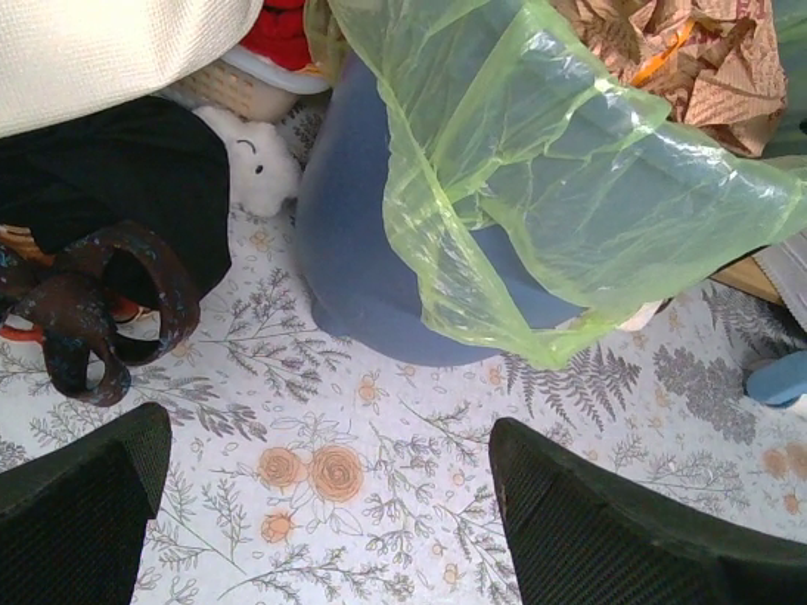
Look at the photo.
Which side, left or right, should the arm veer to avoid clipping the dark patterned strap located at (x=86, y=295)?
Right
Shifting the gripper to the camera's right: is that moving closer to the dark patterned strap located at (x=86, y=295)?
No
